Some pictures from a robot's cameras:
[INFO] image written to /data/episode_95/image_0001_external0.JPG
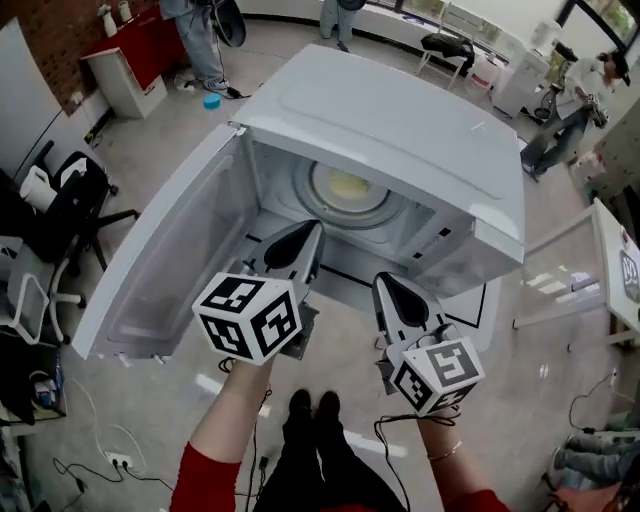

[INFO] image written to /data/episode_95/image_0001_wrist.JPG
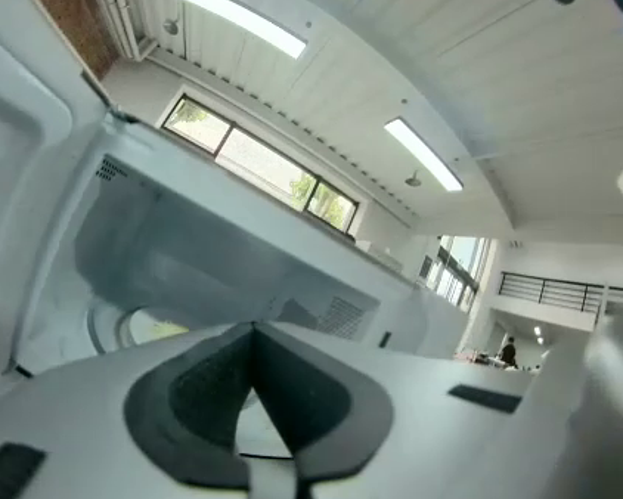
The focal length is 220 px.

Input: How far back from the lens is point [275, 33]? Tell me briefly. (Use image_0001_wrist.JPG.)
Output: The depth is 1.13 metres.
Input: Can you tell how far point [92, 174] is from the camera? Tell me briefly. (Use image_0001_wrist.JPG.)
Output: It's about 0.09 metres away.
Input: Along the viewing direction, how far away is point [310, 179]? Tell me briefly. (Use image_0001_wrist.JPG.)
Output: 3.34 metres from the camera.
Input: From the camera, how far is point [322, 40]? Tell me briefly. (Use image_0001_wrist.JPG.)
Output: Estimated at 1.43 metres.
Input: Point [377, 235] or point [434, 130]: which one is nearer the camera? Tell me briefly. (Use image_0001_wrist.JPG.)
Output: Point [434, 130] is nearer.
